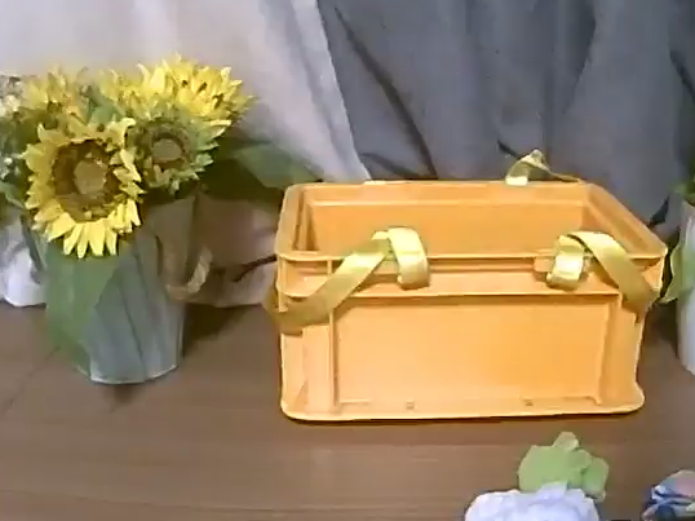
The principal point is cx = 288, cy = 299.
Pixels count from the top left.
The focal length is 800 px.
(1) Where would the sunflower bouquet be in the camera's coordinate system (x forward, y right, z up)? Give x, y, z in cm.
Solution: 54.3, -14.9, 10.7
